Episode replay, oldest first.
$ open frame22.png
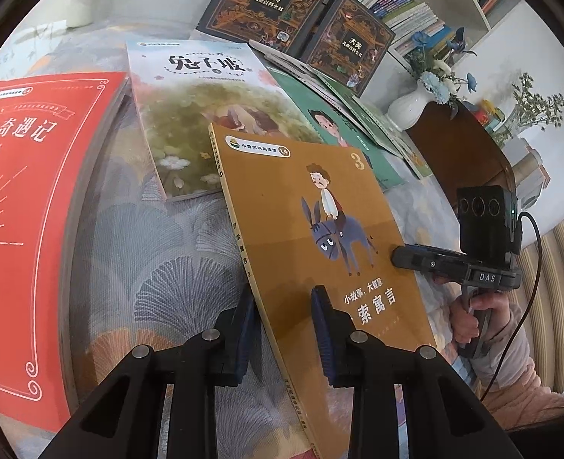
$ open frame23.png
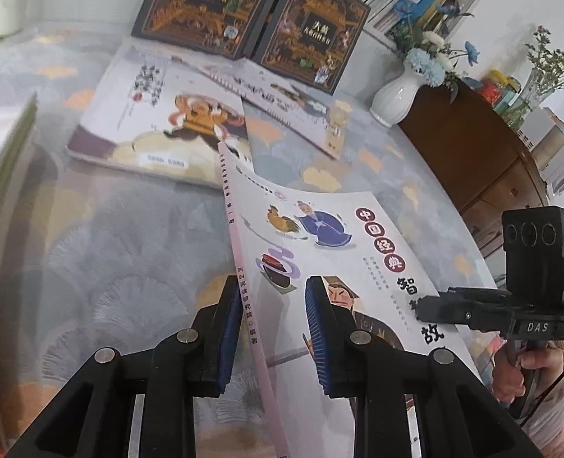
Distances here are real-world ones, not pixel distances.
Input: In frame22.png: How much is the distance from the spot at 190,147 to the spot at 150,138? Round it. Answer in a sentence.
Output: Between the spot at 190,147 and the spot at 150,138, the distance is 1 inch.
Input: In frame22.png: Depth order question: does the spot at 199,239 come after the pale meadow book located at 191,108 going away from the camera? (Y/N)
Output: N.
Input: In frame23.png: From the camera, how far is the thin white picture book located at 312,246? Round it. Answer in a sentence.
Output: The thin white picture book located at 312,246 is at a depth of 7 inches.
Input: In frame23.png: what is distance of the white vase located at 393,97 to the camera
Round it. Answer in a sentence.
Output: The distance between the lens and the white vase located at 393,97 is 23 inches.
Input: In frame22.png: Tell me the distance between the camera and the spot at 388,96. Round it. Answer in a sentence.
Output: The spot at 388,96 sits 23 inches from the camera.
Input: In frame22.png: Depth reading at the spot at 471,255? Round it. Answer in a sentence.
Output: Along the camera's viewing axis, the spot at 471,255 is 8 inches out.
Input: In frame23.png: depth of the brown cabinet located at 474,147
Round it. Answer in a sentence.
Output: The brown cabinet located at 474,147 is at a depth of 21 inches.
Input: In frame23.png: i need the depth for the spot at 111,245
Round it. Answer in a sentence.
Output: In camera coordinates, the spot at 111,245 has a depth of 6 inches.
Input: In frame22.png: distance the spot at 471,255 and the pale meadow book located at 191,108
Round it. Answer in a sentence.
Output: The pale meadow book located at 191,108 lies at a distance from the spot at 471,255 of about 12 inches.
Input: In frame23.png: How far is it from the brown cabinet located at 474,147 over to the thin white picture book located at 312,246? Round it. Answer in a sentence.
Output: The brown cabinet located at 474,147 and the thin white picture book located at 312,246 sit about 24 inches from each other.
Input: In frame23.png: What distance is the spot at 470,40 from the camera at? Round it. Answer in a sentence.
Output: The distance from the camera to the spot at 470,40 is 21 inches.
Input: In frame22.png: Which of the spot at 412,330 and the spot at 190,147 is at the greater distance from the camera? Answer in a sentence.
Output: Between the spot at 412,330 and the spot at 190,147, the object deeper in the scene is the spot at 412,330.
